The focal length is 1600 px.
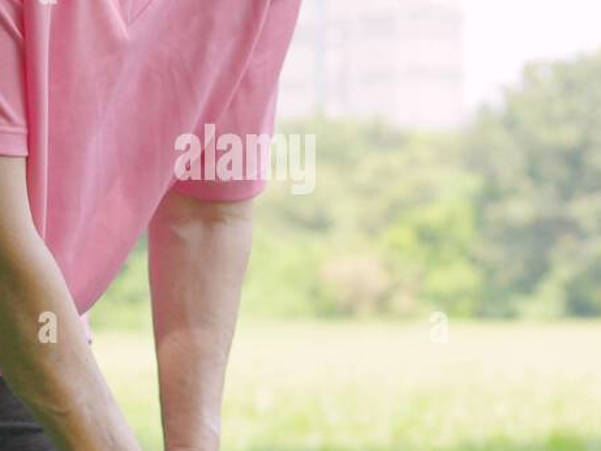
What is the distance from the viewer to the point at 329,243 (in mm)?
16474

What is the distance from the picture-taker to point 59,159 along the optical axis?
1.49 metres

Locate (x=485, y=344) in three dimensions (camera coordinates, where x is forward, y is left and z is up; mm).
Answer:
(12490, -1435, -926)

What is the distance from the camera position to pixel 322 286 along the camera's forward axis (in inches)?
643

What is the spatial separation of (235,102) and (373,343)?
1079 centimetres

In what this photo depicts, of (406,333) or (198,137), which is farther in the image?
(406,333)

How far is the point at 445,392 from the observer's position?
811cm

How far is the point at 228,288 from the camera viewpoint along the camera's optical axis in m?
1.73

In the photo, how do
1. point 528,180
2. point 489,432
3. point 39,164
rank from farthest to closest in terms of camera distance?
point 528,180 → point 489,432 → point 39,164

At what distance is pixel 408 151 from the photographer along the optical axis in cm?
1728

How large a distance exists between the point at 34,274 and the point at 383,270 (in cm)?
1521

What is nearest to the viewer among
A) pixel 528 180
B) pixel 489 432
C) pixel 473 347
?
pixel 489 432

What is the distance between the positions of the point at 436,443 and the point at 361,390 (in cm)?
179

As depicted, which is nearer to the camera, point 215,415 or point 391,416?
point 215,415

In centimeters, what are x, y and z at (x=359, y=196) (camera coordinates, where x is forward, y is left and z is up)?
(1681, -61, 31)

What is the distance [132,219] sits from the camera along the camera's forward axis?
1.62 meters

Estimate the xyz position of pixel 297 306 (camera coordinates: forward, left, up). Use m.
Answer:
(16.32, 0.03, -0.83)

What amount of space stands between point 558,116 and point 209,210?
16.3 meters

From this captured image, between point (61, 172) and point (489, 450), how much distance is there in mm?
4865

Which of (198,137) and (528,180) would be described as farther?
(528,180)

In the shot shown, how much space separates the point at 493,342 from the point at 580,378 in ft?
13.2

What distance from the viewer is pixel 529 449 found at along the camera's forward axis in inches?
246

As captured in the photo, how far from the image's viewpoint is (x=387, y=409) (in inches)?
289
